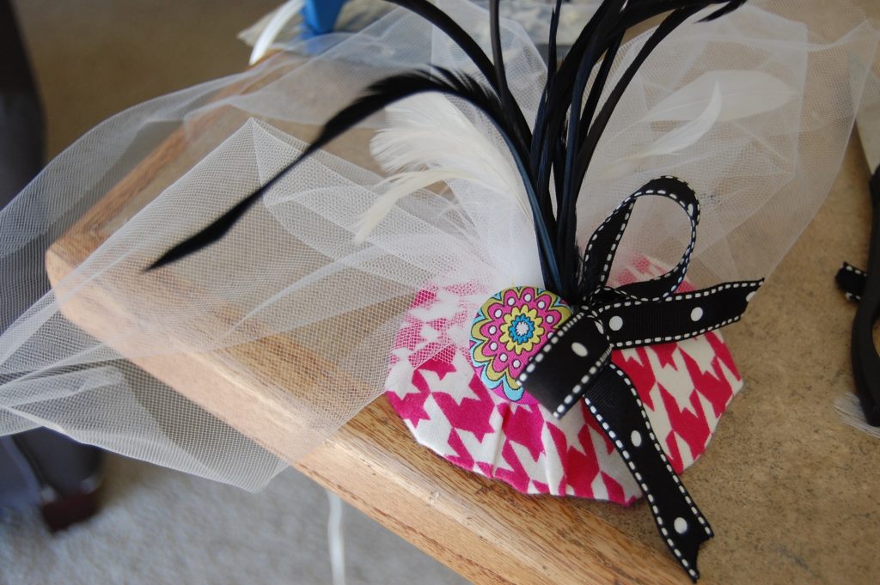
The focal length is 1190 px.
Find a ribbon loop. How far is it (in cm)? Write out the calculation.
Position in the image: (615, 233)
Edges: (584, 301), (690, 187)
Apparent size = sqrt((690 - 584)^2 + (301 - 187)^2) = 156 px
Real size ≈ 4.7 cm
Depth = focal length * real size / apparent size = 1190 * 4.7 / 156 = 35.9 cm
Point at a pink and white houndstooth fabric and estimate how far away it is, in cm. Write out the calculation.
Position in the image: (532, 429)
Edges: (387, 395), (717, 422)
Apparent size = sqrt((717 - 387)^2 + (422 - 395)^2) = 331 px
Real size ≈ 10.2 cm
Depth = focal length * real size / apparent size = 1190 * 10.2 / 331 = 36.7 cm
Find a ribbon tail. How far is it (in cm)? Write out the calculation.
Position in the image: (649, 465)
Edges: (601, 373), (698, 577)
Apparent size = sqrt((698 - 601)^2 + (577 - 373)^2) = 226 px
Real size ≈ 6.7 cm
Depth = focal length * real size / apparent size = 1190 * 6.7 / 226 = 35.3 cm
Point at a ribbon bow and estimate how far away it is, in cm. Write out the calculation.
Position in the image: (594, 342)
Edges: (594, 233), (693, 578)
Apparent size = sqrt((693 - 594)^2 + (578 - 233)^2) = 359 px
Real size ≈ 10.7 cm
Depth = focal length * real size / apparent size = 1190 * 10.7 / 359 = 35.5 cm
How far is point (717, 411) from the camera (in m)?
0.388
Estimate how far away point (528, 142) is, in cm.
35.0
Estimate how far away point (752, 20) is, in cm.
45.6
